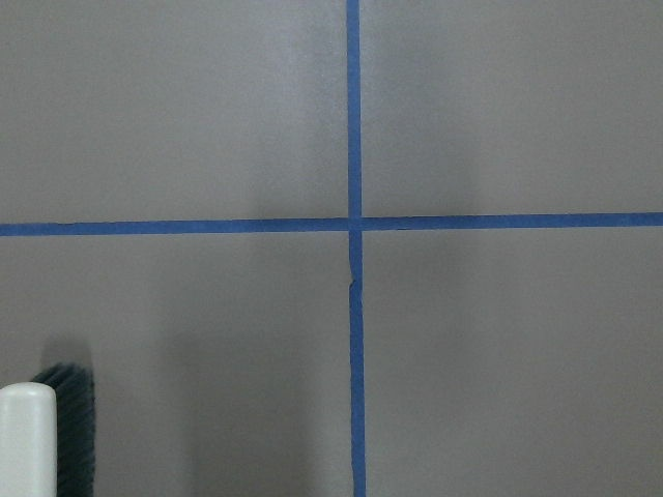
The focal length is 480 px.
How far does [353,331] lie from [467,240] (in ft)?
0.36

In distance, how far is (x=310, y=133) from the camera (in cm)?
37.1

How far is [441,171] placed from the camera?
36.3 centimetres

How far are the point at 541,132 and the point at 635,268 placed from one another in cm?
12.1

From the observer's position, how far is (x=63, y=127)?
38.2 centimetres

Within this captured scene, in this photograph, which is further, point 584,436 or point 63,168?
point 63,168

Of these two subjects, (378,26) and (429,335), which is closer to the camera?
(429,335)

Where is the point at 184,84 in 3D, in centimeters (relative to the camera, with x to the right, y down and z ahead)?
(-11.7, -12.9, 38.0)

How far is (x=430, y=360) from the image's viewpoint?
0.35 m

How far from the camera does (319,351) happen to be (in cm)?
35.4

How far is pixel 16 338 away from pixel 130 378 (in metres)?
0.10

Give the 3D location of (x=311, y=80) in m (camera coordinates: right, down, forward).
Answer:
(-0.017, -0.131, 0.375)

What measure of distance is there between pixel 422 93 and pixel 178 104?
191 millimetres

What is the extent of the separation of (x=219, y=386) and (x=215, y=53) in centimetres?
25.9

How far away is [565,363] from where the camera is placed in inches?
13.55

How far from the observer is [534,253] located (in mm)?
353

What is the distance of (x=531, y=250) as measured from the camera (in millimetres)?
353

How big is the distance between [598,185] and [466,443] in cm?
21.2

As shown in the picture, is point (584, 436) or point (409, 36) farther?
point (409, 36)

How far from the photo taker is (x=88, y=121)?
1.250 feet

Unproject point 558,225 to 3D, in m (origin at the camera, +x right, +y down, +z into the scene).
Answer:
(0.167, -0.016, 0.354)
